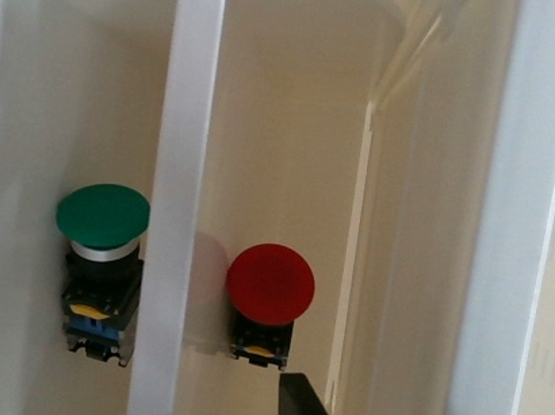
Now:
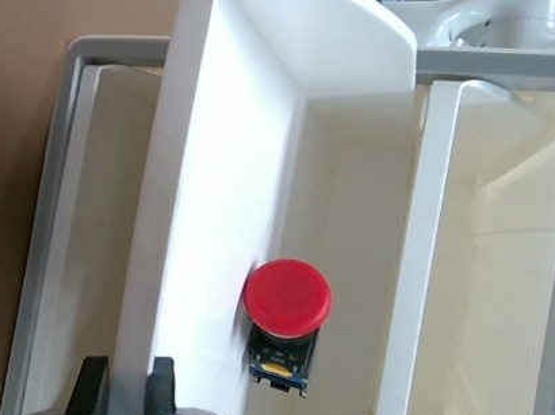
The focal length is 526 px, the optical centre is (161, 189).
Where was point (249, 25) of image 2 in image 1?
out of view
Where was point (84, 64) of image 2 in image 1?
out of view
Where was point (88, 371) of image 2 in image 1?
on the gripper
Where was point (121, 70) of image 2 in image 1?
out of view
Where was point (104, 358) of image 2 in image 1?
on the gripper
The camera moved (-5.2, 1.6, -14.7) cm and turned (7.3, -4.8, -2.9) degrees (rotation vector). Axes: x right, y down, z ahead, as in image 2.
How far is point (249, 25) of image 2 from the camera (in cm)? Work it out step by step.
Same point in image 1: out of view, so can't triangulate
Estimated depth ≈ 21.2 cm
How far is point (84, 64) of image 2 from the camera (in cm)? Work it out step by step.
Same point in image 1: out of view, so can't triangulate
Estimated depth ≈ 33.0 cm
